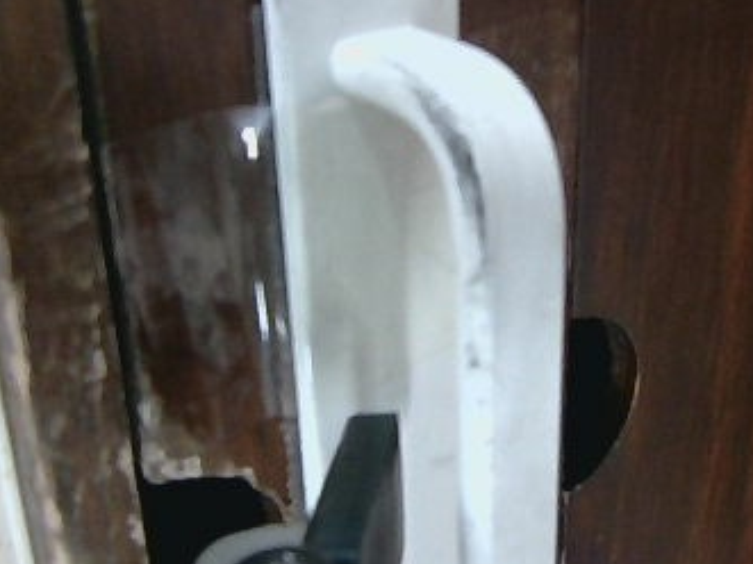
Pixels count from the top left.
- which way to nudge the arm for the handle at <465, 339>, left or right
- Left.
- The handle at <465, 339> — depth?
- About 13.0 cm.
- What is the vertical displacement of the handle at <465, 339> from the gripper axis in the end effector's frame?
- 2.7 cm up.
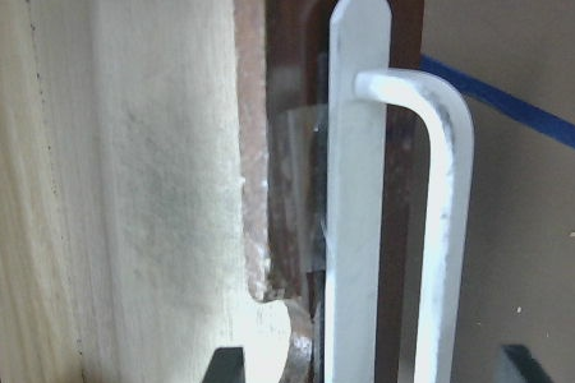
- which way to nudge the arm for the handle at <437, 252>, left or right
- Right.
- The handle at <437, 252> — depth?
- About 15.9 cm.
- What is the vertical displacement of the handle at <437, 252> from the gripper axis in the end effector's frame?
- 3.0 cm up.
